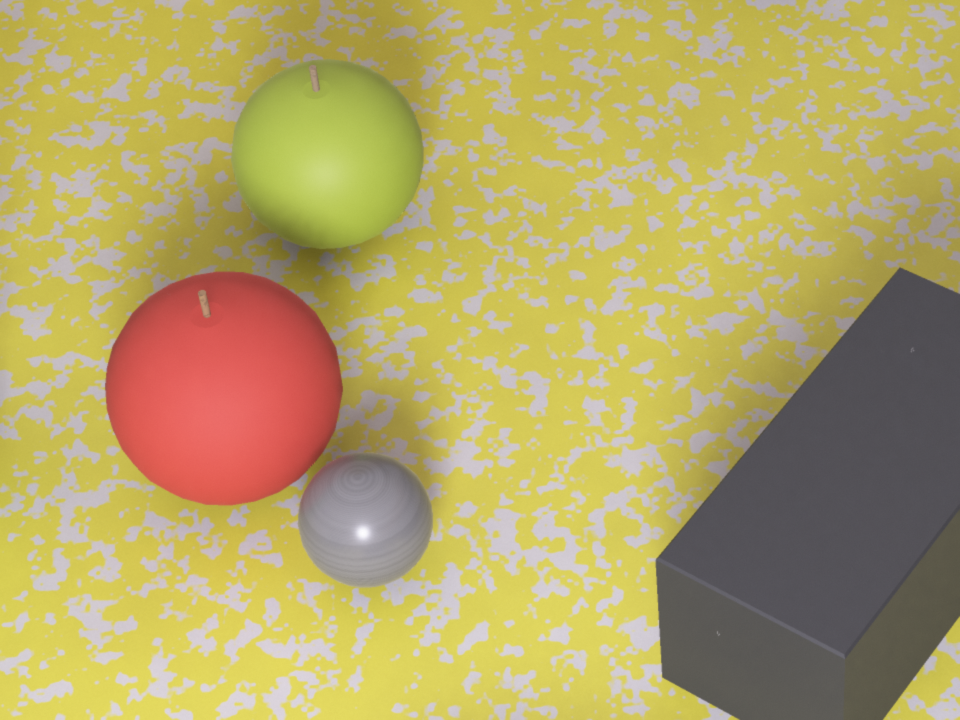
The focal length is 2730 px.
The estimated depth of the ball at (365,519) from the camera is 843 millimetres.
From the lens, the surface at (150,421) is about 857 millimetres away.
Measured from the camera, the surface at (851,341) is 843 millimetres away.
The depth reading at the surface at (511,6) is 1052 millimetres.
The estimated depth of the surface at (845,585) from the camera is 782 millimetres.
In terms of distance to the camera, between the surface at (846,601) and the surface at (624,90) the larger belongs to the surface at (624,90).
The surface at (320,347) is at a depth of 872 millimetres.
